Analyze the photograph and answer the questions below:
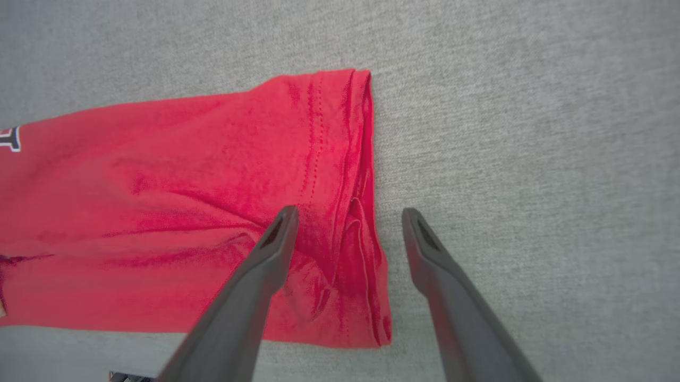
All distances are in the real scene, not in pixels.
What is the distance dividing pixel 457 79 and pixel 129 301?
0.719 ft

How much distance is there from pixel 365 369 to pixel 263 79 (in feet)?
0.49

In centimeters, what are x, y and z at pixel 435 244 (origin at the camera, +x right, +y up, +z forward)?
(3.2, -1.8, 8.5)

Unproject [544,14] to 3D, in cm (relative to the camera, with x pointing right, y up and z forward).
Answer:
(8.1, 7.0, 9.9)

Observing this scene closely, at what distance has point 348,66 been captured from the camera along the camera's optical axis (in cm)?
11.7

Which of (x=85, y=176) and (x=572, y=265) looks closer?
(x=572, y=265)

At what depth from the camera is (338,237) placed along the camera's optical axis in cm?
11.7

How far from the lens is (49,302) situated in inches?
6.87

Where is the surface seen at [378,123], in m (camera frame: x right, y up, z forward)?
(0.017, 0.030, 0.115)

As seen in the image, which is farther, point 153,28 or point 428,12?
point 153,28

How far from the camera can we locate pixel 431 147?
11.1 cm

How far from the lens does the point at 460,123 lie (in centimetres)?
10.8

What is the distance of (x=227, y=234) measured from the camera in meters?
0.13

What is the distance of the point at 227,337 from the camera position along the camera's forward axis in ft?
0.20

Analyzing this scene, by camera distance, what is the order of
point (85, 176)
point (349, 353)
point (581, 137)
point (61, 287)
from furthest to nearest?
point (61, 287), point (85, 176), point (349, 353), point (581, 137)

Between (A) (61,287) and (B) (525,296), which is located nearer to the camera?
(B) (525,296)

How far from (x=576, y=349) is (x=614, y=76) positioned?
0.11 metres

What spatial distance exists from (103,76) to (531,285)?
0.26 metres

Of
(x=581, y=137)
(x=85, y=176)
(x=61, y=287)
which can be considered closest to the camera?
(x=581, y=137)

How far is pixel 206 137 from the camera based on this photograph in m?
0.13

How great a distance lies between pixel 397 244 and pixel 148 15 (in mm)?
190

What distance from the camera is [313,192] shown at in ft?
0.39
